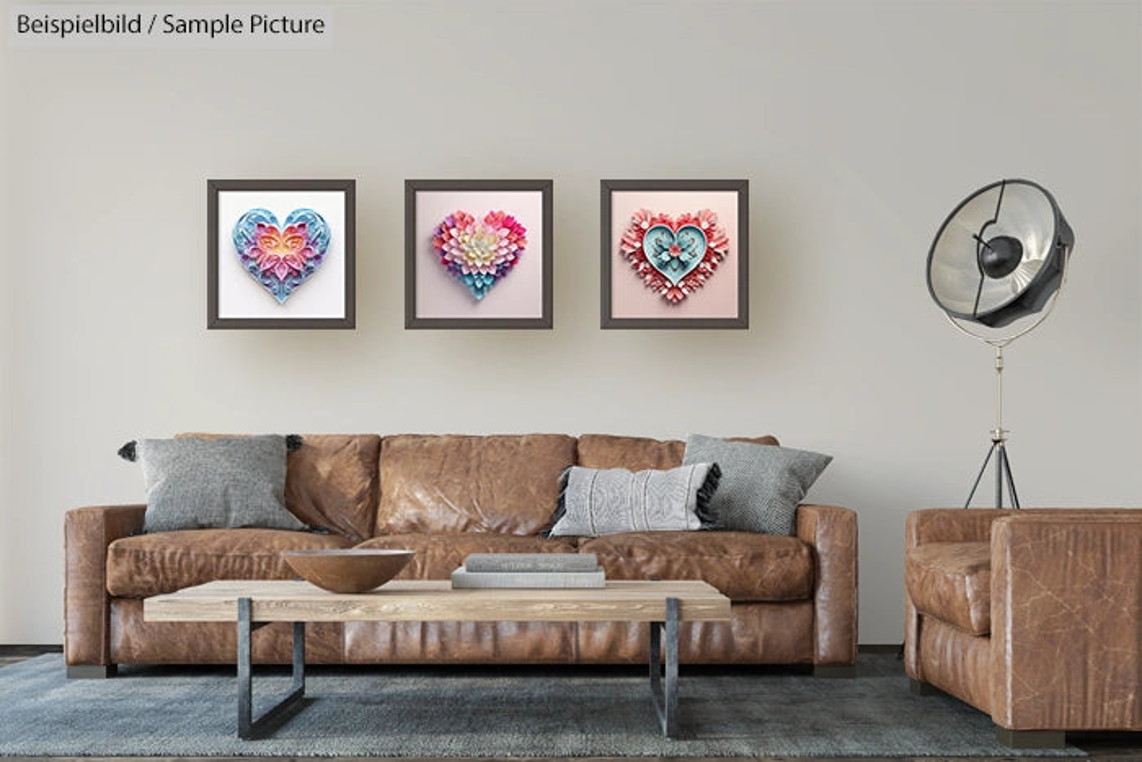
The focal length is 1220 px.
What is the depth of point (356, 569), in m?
2.926
